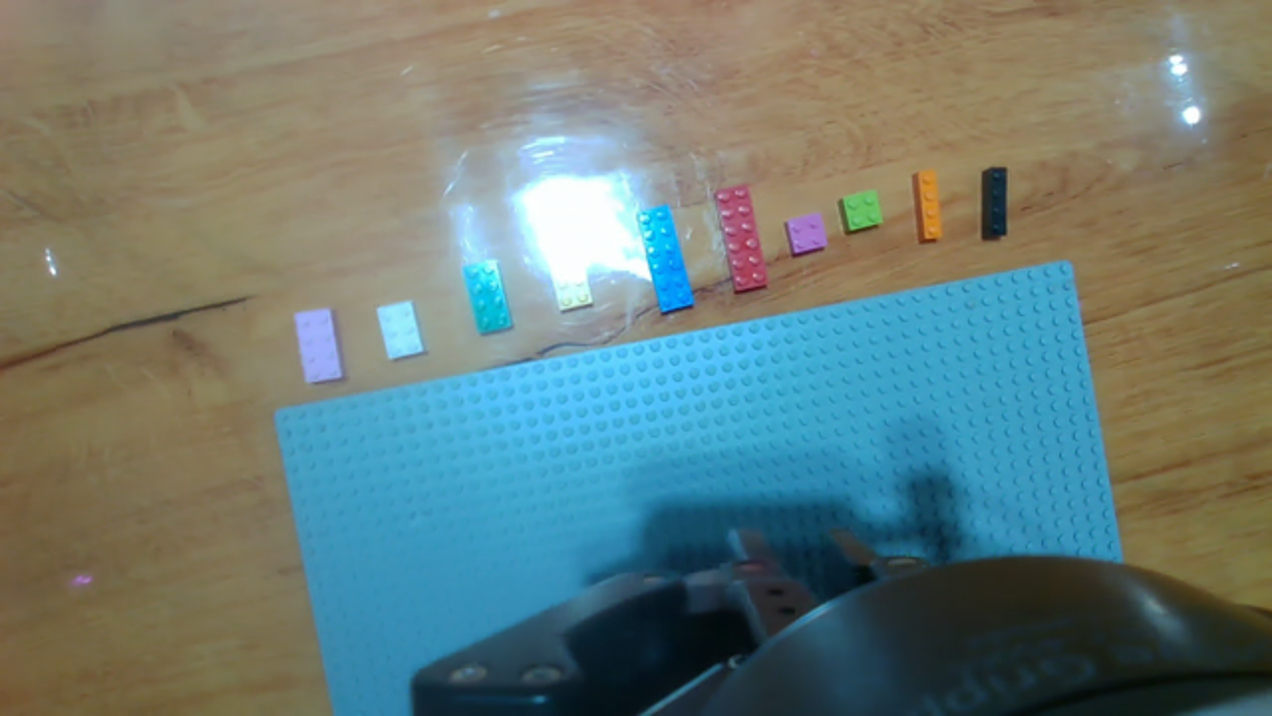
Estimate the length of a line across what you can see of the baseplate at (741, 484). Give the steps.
Real size ≈ 38.2 cm
Endpoints: (306, 568), (1096, 416)
Apparent size = sqrt((1096 - 306)^2 + (568 - 416)^2) = 804 px
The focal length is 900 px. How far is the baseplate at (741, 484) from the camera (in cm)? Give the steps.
Depth = focal length * real size / apparent size = 900 * 38.2 / 804 = 42.8 cm
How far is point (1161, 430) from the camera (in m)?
0.44
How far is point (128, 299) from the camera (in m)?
0.42
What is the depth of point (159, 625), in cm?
42.1
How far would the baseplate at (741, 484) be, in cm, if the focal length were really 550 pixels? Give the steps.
Depth = focal length * real size / apparent size = 550 * 38.2 / 804 = 26.1 cm
